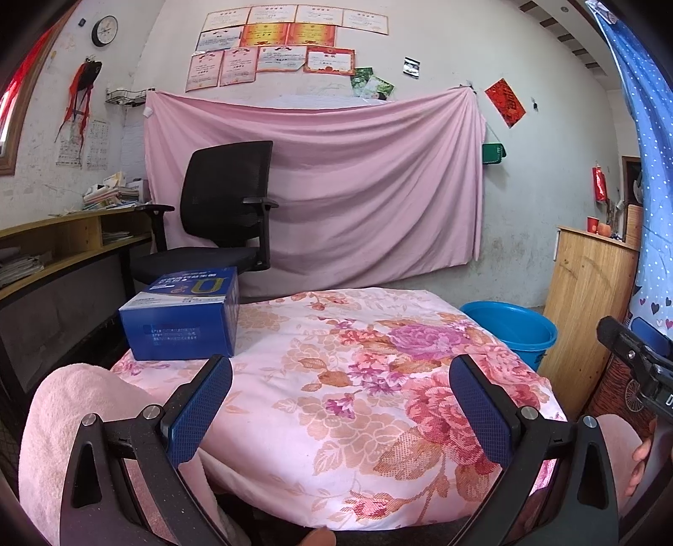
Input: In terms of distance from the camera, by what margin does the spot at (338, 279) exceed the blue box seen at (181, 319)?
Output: around 1.066 m
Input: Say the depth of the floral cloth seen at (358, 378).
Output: around 0.261 m
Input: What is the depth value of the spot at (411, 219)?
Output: around 1.298 m
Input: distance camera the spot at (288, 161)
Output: around 1.143 m
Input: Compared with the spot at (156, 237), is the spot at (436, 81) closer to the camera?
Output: no
